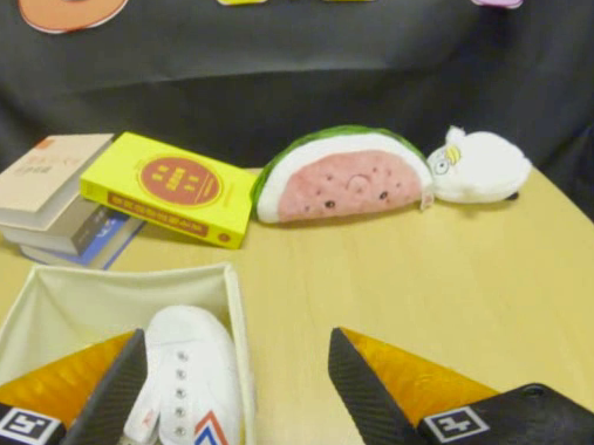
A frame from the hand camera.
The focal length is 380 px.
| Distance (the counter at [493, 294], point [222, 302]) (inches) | 15 |
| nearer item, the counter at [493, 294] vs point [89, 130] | counter at [493, 294] |
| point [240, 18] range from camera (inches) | 26 |
